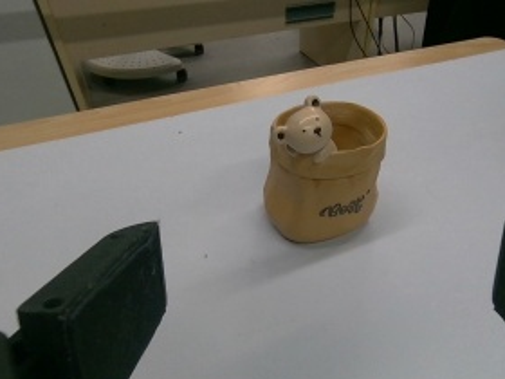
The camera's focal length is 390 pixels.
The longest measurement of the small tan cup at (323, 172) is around 10.4cm.
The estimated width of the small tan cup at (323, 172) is 7.3cm.
